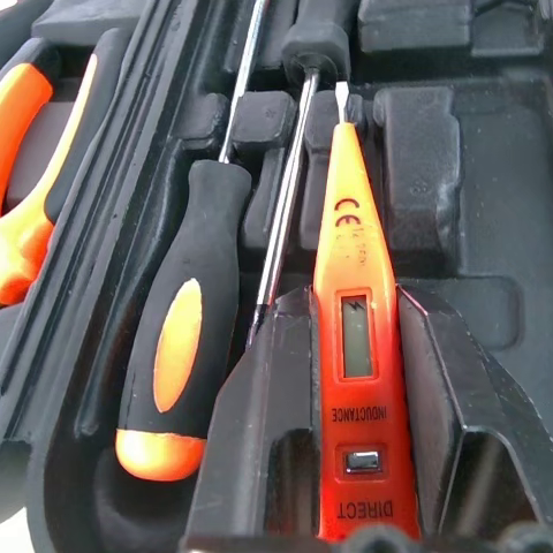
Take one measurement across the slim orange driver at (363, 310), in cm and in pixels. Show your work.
True size ≈ 1.5 cm
Endpoints: (317, 312), (397, 310)
Size in pixels = √((397 − 317)² + (312 − 310)²) = 80 px
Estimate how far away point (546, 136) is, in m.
0.13
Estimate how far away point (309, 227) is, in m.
0.12
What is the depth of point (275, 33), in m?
0.15
